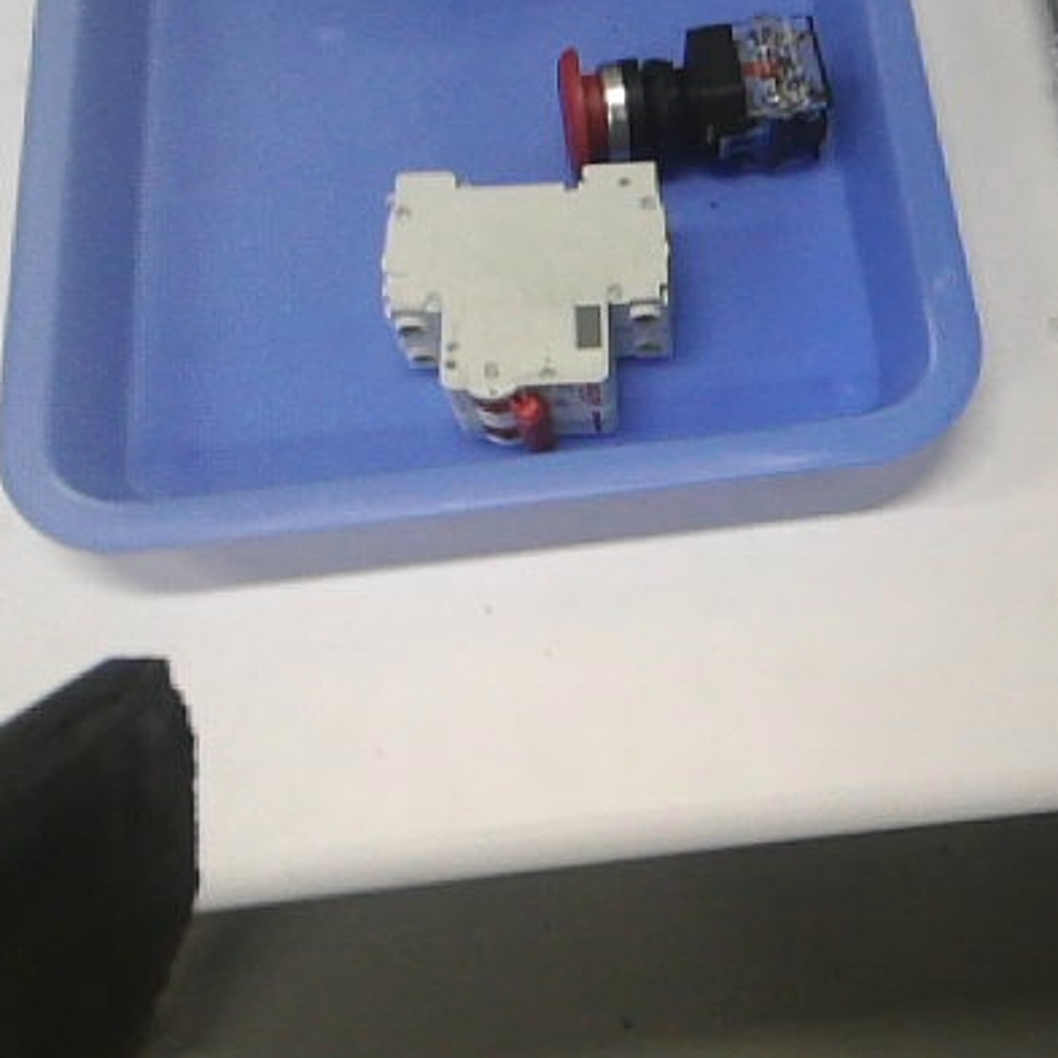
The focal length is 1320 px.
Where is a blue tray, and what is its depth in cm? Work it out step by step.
Location: (211, 383)
Opposite edges: (20, 197), (948, 197)
Size in pixels = 948 − 20 = 928 px
Real size ≈ 26.2 cm
Depth = focal length × real size / size in pixels = 1320 × 26.2 / 928 = 37.3 cm
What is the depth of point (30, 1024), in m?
0.081
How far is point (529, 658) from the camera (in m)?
0.350
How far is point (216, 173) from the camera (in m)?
0.411
